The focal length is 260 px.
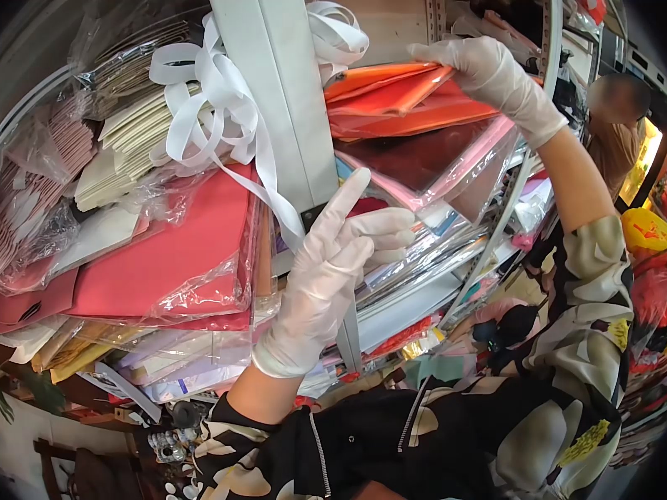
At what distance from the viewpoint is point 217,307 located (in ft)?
0.515

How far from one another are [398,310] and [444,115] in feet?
2.465

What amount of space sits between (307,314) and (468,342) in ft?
5.767

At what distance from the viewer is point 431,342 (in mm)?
1348

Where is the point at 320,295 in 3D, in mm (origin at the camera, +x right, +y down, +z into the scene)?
(-10, 33, 184)

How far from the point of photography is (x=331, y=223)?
21.7 centimetres

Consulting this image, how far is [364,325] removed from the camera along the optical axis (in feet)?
3.140

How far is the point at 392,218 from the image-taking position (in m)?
0.223

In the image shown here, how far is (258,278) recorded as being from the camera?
8.15 inches

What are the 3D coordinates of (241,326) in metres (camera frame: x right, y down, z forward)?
(-0.070, 0.058, 0.180)

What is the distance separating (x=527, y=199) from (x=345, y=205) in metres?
0.846

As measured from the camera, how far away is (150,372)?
1.323ft

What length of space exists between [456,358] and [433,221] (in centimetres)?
160.9

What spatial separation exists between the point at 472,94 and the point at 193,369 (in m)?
0.677

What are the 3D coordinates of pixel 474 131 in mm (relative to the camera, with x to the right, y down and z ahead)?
(217, -178, 313)

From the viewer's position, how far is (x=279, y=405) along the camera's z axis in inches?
10.60

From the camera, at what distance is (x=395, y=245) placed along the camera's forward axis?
0.759 ft

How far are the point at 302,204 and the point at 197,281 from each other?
0.576 ft
